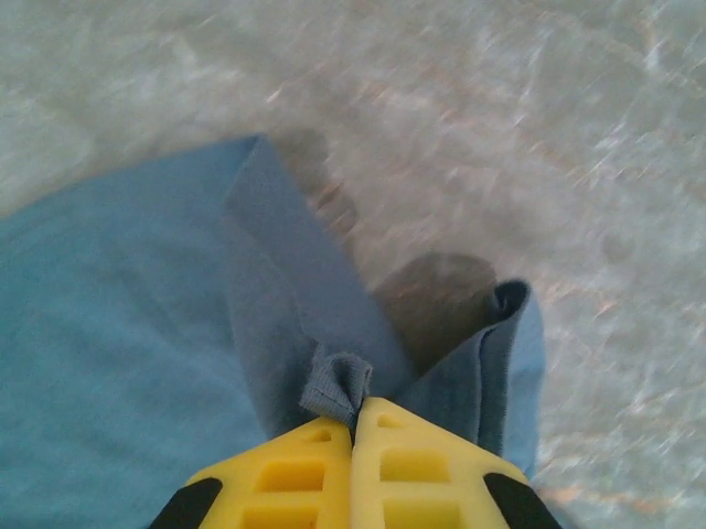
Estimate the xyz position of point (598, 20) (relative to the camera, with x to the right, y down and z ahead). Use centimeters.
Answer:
(8.8, -8.6, 15.0)

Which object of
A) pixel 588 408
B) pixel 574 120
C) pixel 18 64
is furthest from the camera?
pixel 588 408

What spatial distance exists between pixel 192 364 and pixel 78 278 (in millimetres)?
46

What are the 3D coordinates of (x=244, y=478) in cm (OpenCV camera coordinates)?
(-1.6, 3.2, 6.6)

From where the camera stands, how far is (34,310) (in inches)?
5.53

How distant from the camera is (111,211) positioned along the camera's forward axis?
0.137 m

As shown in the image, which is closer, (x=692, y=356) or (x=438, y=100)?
(x=438, y=100)

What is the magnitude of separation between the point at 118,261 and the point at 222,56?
2.91 inches

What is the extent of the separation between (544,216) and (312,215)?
0.088 metres

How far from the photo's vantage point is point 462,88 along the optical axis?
0.149m

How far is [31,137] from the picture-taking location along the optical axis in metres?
0.133

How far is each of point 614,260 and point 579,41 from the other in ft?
0.275

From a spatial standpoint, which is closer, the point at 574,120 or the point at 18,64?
the point at 18,64

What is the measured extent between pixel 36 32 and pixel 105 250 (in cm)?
6.7

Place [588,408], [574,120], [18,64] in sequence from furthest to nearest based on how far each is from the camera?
[588,408]
[574,120]
[18,64]

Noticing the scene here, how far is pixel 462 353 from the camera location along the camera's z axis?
15.9 centimetres

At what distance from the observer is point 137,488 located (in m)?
0.158

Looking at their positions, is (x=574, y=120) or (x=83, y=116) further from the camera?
(x=574, y=120)

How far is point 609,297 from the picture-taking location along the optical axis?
175 mm

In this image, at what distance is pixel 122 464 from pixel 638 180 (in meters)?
0.221

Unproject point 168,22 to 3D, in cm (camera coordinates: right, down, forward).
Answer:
(-5.5, -7.5, 13.2)

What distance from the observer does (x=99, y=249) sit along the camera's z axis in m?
0.139

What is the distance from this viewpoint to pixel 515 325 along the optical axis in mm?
164
